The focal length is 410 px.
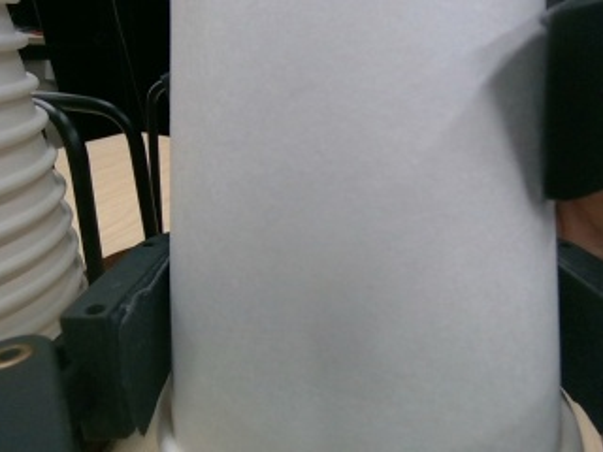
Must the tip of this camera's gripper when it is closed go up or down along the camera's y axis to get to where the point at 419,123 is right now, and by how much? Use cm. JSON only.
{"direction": "up", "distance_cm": 2.2}

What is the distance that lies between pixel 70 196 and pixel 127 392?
1.243 ft

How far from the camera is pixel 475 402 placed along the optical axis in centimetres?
6.0

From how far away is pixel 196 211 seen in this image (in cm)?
6.7

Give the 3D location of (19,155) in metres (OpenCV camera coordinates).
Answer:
(-0.086, -0.021, 0.125)

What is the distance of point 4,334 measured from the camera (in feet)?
0.428

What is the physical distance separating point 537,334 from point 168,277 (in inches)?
2.59

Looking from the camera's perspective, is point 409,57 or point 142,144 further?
point 142,144

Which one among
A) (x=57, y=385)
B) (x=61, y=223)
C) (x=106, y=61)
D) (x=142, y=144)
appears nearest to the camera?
(x=57, y=385)

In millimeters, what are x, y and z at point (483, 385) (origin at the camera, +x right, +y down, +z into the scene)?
(27, 24, 60)

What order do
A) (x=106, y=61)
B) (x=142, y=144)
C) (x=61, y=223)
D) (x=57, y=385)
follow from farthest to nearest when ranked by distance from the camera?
(x=106, y=61), (x=142, y=144), (x=61, y=223), (x=57, y=385)

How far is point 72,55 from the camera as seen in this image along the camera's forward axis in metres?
1.347

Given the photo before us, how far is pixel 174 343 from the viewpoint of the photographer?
78mm

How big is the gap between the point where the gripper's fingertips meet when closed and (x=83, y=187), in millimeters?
102

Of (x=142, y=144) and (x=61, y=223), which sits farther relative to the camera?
(x=142, y=144)

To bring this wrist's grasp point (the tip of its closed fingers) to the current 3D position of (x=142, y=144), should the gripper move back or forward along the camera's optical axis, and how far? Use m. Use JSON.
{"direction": "forward", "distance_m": 0.065}

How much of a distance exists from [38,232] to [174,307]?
87 mm

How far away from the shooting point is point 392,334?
0.058 meters

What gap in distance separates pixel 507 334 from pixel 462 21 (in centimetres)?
4.6

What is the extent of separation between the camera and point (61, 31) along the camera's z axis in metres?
1.309

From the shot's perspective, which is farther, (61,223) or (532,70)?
(61,223)

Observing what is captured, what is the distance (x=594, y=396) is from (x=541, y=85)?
1.96 inches

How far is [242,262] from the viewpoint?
0.062 metres

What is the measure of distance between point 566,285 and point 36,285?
0.488 ft

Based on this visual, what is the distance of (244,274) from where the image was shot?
2.46 inches

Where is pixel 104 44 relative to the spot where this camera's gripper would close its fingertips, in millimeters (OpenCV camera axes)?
(-669, -615, 1257)

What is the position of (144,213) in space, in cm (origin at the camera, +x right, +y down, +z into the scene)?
(-7.3, -0.6, 19.0)
